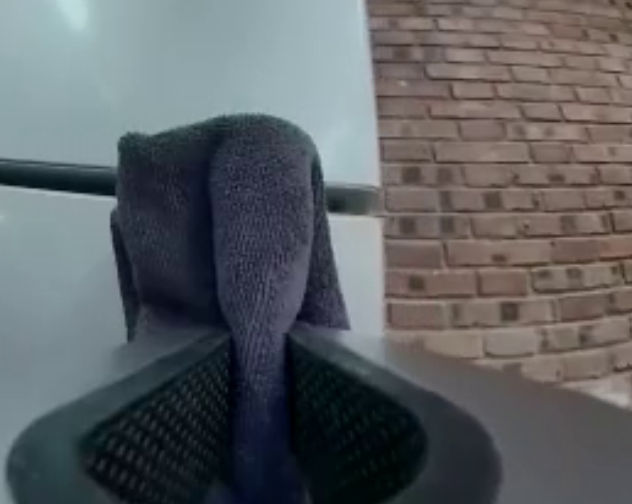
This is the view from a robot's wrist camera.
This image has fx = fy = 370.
estimated depth of the cloth located at (233, 316) - 10.5cm.
camera-to-spot at (13, 380) distance - 12.5cm.
larger camera distance the fridge located at (96, 77) or the spot at (584, 277) - The spot at (584, 277).
Euclidean the cloth located at (233, 316)–the fridge located at (96, 77) - 14.6cm.
range to the spot at (106, 304) - 13.4cm.
the spot at (366, 130) depth value - 15.6cm.
the spot at (427, 255) distance from lens - 77.8cm.
